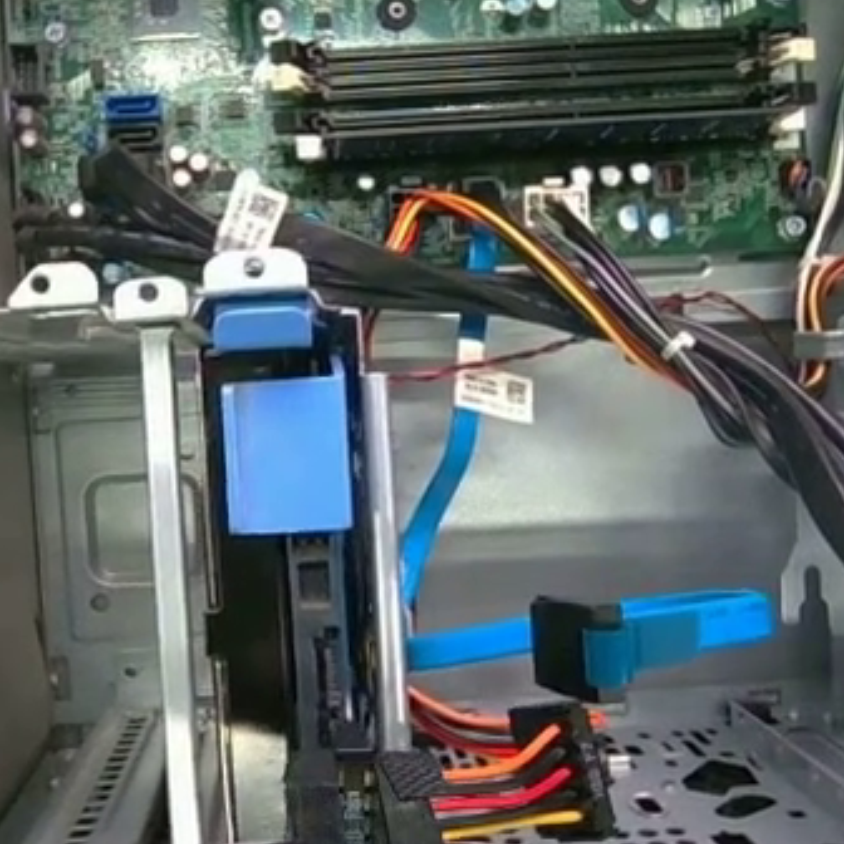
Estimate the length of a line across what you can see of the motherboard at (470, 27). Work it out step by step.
True size ~ 24.4 cm
Opposite edges: (8, 27), (800, 27)
Size in the image = 800 - 8 = 792 px
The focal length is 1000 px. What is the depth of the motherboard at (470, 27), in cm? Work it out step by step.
Depth = focal length * true size / size in the image = 1000 * 24.4 / 792 = 30.8 cm
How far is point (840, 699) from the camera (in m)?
0.316
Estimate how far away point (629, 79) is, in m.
0.301
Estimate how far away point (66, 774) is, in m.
0.271
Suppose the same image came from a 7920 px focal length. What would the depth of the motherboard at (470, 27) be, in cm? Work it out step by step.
Depth = focal length * true size / size in the image = 7920 * 24.4 / 792 = 244.0 cm
